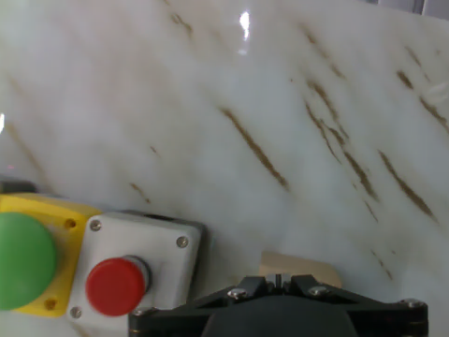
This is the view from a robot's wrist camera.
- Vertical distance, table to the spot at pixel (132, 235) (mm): 68
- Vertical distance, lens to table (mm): 355
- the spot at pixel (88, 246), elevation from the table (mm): 67
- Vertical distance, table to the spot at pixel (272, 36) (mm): 0
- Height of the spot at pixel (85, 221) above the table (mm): 62
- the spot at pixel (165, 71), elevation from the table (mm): 0
